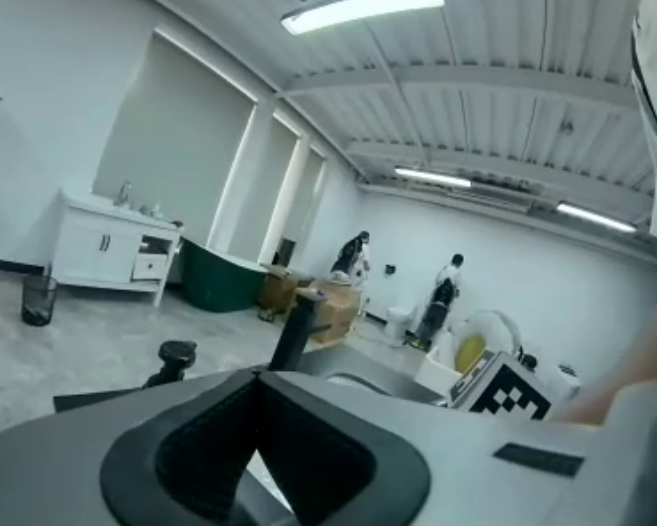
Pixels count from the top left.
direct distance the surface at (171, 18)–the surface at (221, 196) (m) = 2.1
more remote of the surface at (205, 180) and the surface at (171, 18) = surface at (205, 180)
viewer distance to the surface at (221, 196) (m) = 3.0
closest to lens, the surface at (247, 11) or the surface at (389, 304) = surface at (247, 11)
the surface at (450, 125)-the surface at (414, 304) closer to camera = surface at (450, 125)
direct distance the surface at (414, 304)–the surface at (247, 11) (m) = 4.9
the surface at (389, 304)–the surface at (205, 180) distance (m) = 3.9
